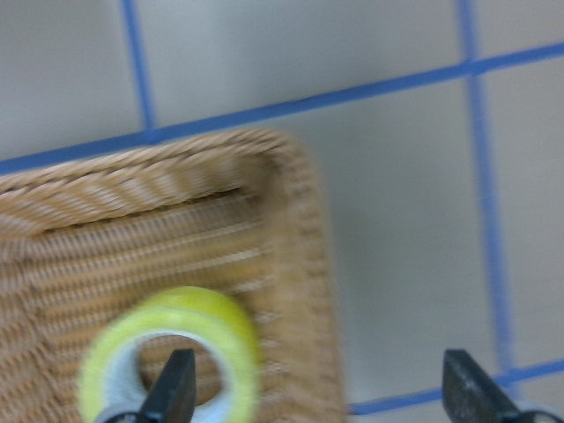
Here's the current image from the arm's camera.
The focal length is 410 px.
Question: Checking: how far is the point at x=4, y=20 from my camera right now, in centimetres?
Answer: 28.4 cm

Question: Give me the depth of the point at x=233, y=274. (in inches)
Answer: 11.5 in

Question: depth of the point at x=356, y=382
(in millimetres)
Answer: 304 mm

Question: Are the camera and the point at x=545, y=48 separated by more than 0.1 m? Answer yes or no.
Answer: Yes

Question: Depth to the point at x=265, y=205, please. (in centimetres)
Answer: 28.5 cm

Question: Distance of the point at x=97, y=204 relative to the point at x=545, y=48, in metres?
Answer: 0.324 m

